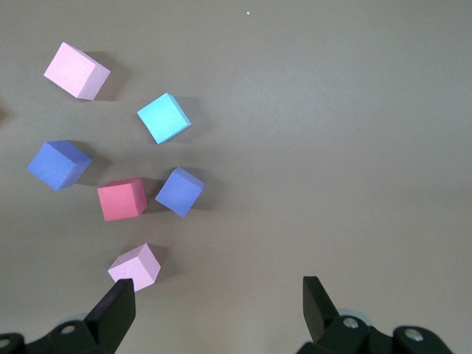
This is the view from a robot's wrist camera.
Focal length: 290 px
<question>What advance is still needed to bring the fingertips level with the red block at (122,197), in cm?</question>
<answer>33 cm</answer>
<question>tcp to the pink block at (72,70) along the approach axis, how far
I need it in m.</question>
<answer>0.31 m</answer>
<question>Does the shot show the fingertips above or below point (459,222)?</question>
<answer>Below</answer>
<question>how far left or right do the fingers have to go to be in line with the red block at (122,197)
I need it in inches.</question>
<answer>7 in left</answer>
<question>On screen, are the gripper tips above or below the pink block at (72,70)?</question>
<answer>Below</answer>
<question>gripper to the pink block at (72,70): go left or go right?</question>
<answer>Left</answer>
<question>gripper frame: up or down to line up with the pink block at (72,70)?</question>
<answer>Up</answer>
